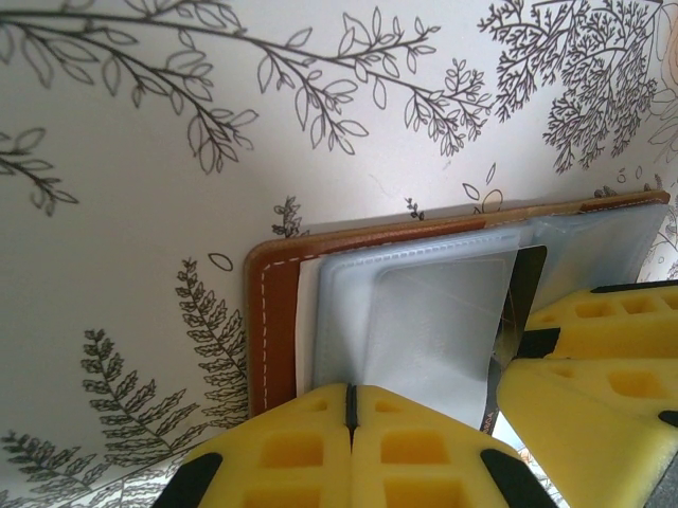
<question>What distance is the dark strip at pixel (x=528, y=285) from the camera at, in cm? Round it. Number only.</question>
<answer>11</answer>
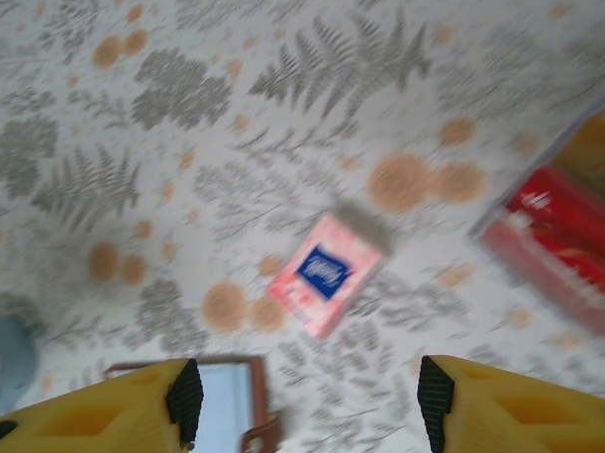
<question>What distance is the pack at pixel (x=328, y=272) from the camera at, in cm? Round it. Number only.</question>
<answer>27</answer>
